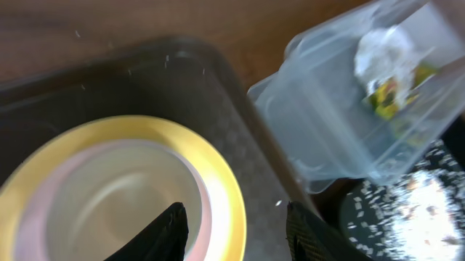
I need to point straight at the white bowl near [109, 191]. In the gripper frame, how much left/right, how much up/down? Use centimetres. The gripper should go 10.6 centimeters to the left and 6.3 centimeters down.
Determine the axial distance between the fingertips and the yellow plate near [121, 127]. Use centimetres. Something like 11.7 centimeters.
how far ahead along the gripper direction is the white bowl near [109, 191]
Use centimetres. 8.7 centimeters more.
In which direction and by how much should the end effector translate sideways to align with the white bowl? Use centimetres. From here, 10.6 centimeters to the left.
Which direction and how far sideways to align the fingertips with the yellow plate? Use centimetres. Approximately 9.8 centimeters to the left.
